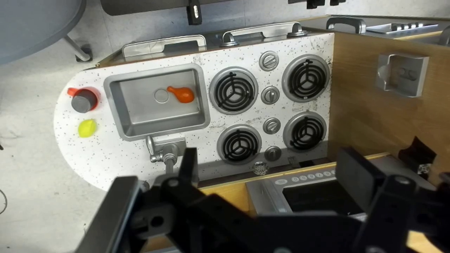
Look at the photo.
What is the direct line distance between the yellow lemon at pixel (87, 128) and the stove at pixel (270, 109)? -> 19.5 inches
Planning a pinch grasp on the yellow lemon at pixel (87, 128): how wide is it? -> 1.9 inches
If you stretched a string from the gray sink at pixel (144, 109) straight to the drain at pixel (161, 95), how long would it be? -> 2.7 inches
